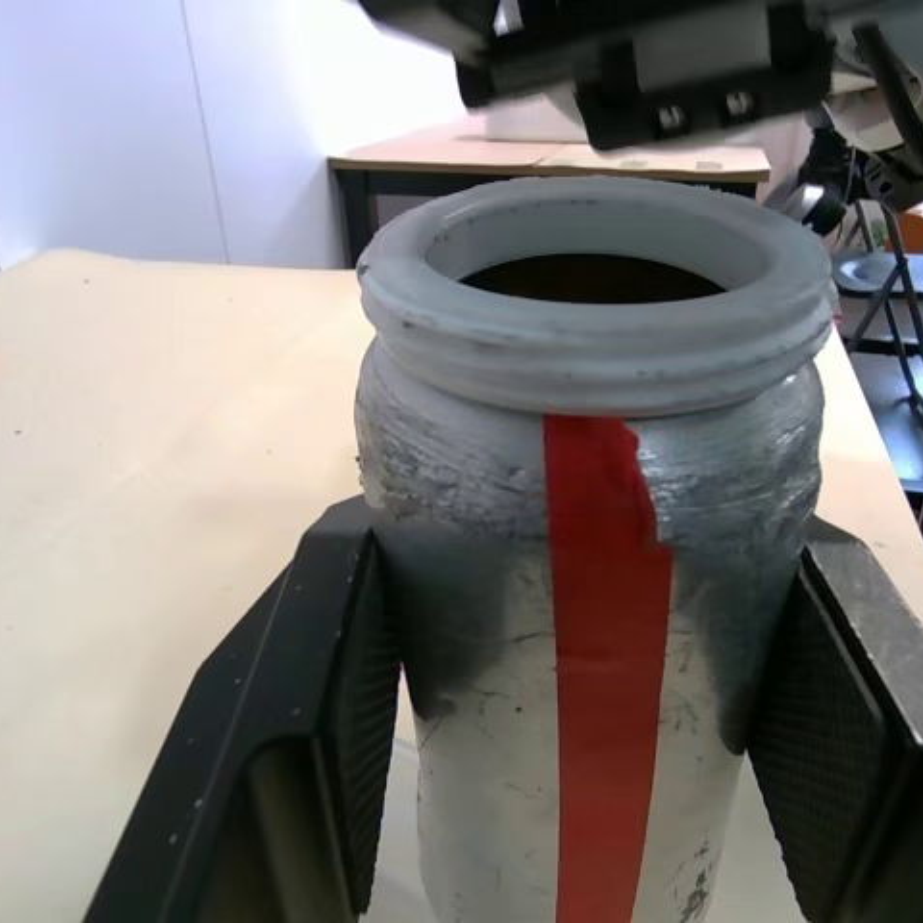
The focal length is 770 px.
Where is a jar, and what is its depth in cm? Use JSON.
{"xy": [589, 399], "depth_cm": 5.7}
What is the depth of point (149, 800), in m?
0.059
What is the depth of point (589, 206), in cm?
7.9
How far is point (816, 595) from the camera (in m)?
0.070
